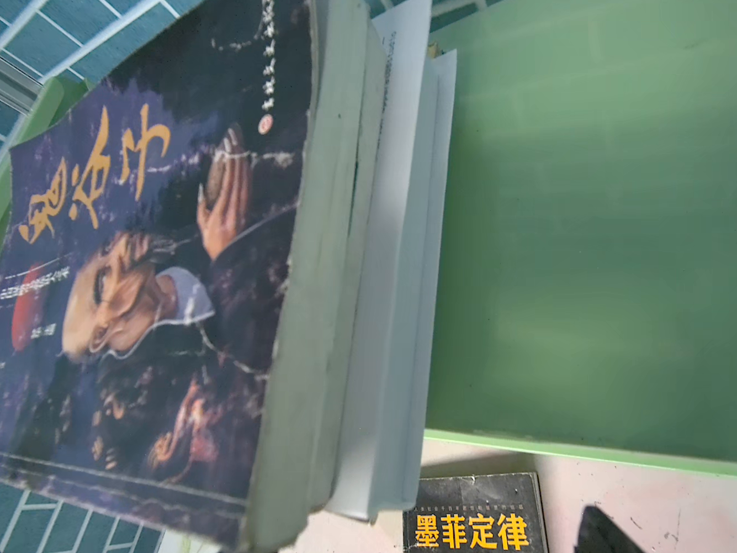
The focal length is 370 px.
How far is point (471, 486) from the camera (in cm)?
37.1
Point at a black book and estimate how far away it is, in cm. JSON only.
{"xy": [475, 540], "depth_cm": 35.6}
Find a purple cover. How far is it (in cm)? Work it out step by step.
Pixel: (107, 411)
Endpoints: (88, 506), (193, 10)
Apparent size = √((193 − 88)² + (506 − 10)²) = 507 px
Physical size ≈ 15.6 cm
Depth = focal length × physical size / apparent size = 370 × 15.6 / 507 = 11.4 cm
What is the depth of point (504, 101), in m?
0.172
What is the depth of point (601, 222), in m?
0.137
